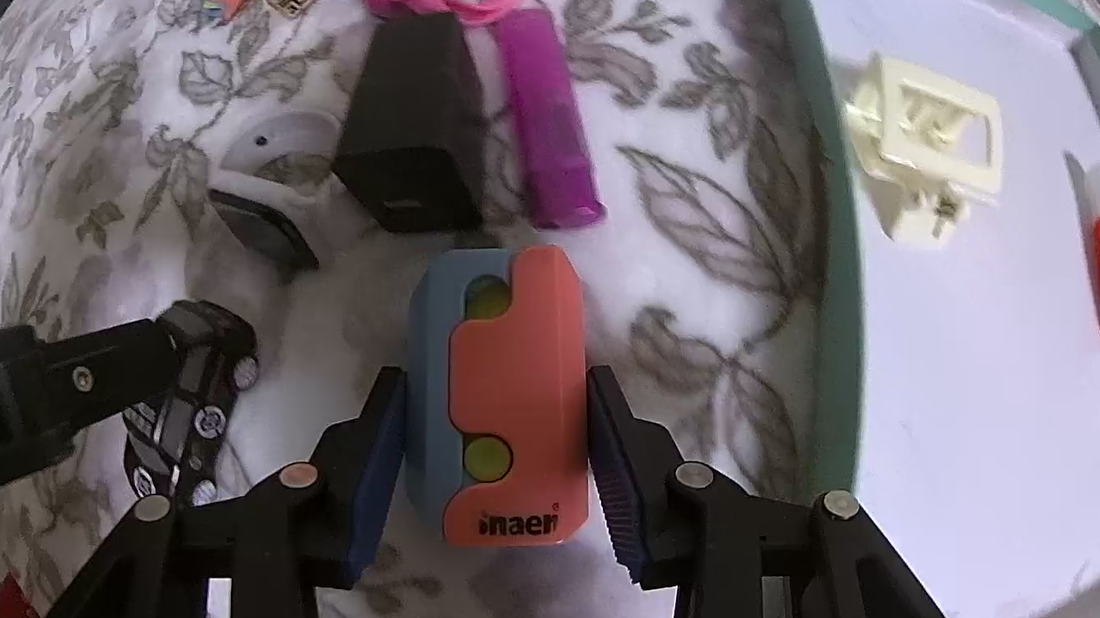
[request] If someone said the purple lighter is to the right of the cream plastic clip in this photo, would they be right? Return JSON.
[reply] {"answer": "no"}
[request] Which word wrongly describes where the purple lighter is relative to the cream plastic clip, left or right? Return JSON.
[reply] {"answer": "right"}
